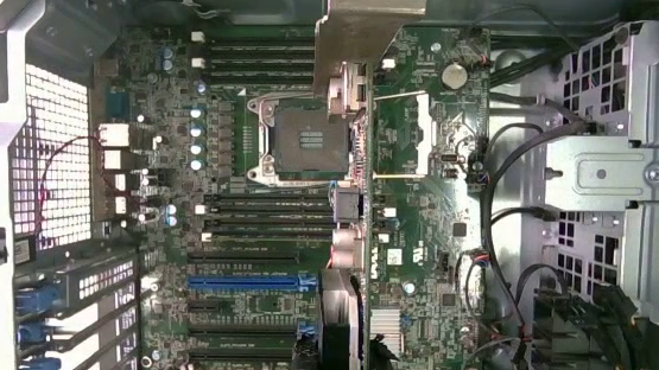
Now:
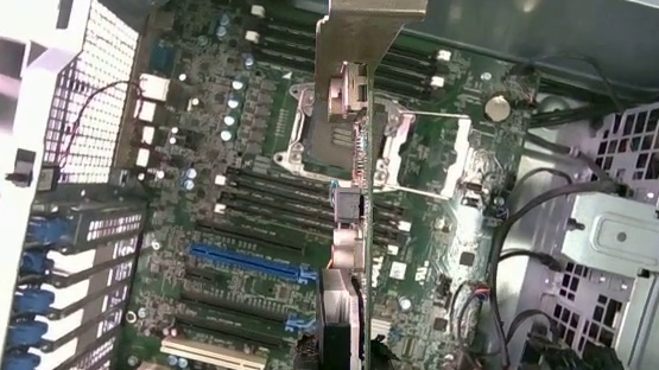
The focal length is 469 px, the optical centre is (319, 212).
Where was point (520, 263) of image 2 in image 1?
[514, 222]
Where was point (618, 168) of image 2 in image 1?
[585, 107]
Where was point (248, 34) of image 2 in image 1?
[194, 62]
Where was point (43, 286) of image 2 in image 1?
[47, 354]
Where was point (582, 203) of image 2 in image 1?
[554, 150]
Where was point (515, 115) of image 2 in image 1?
[474, 78]
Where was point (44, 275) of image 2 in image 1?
[46, 343]
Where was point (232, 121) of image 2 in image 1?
[198, 149]
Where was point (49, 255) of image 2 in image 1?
[46, 322]
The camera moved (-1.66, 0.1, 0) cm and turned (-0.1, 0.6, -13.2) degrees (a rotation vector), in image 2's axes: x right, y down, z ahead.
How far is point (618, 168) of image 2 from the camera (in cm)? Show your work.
In image 1: (585, 107)
Lens distortion: small
Without the rotation = (585, 107) rotated by (0.1, -0.6, 13.2) degrees = (596, 169)
Shift in x = 596 - 618 = -22 px
Pixels from centre = 596 - 319 = 277 px
Depth = (focal length * move right - pixels from centre * move ahead) / shift = (469 * (-1.66) - 277 * 0) / (-22) = (-778.54 - 0) / (-22) = -778.54 / (-22) = 35.4 cm
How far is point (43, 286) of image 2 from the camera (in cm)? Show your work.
In image 1: (47, 354)
Lens distortion: small
Without the rotation = (47, 354) rotated by (0.1, -0.6, 13.2) degrees = (15, 287)
Shift in x = 15 - 43 = -28 px
Pixels from centre = 15 - 319 = -304 px
Depth = (focal length * move right - pixels from centre * move ahead) / shift = (469 * (-1.66) - (-304) * 0) / (-28) = (-778.54 - 0) / (-28) = -778.54 / (-28) = 27.8 cm
